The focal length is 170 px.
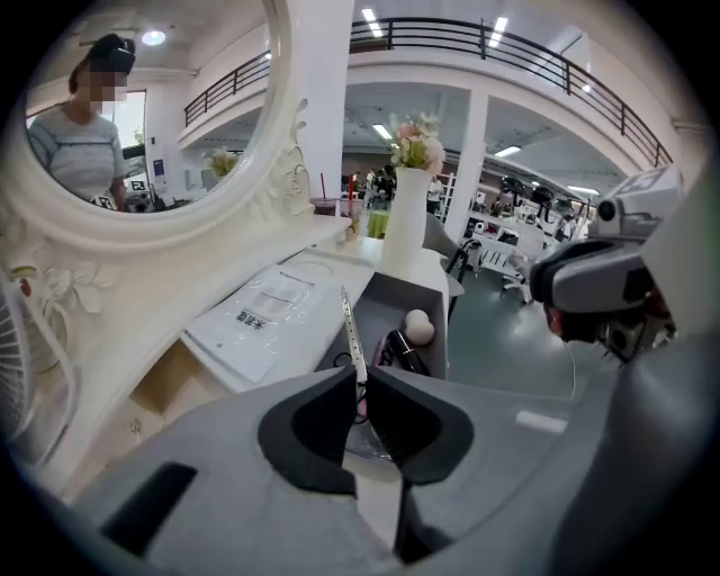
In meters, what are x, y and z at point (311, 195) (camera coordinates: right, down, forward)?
(-0.152, -0.275, 0.483)

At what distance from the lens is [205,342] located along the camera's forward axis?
0.402 ft

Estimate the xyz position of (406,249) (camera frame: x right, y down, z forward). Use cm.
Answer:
(10.4, -7.7, 36.8)

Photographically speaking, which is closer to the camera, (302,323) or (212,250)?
(302,323)

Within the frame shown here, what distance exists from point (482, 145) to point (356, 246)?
2.429 metres

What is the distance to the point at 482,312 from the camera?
1511mm

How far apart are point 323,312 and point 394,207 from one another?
10.95 inches

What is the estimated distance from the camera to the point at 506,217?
2.123 m

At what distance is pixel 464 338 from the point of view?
4.035ft

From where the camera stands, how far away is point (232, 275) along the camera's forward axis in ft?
0.692

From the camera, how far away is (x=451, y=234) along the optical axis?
90.16 inches

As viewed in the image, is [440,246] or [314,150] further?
[440,246]

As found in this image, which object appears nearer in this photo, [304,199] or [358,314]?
[358,314]

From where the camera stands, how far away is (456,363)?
1033mm

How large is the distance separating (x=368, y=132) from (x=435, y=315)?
5.066m

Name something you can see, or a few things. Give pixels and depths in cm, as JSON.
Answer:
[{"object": "open grey box", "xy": [388, 294], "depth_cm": 29.5}, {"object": "sponge", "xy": [419, 326], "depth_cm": 22.5}]

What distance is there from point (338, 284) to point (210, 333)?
0.163 m

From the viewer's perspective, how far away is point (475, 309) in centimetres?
153.4
